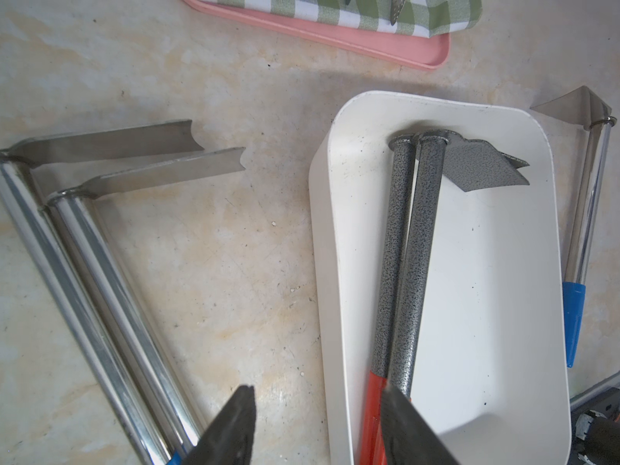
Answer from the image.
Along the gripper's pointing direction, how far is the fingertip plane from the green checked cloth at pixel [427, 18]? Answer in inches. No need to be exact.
12 inches

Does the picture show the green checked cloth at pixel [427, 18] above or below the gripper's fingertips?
above

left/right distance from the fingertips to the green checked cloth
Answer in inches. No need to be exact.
right 5 inches

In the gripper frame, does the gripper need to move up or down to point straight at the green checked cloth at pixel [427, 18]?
up

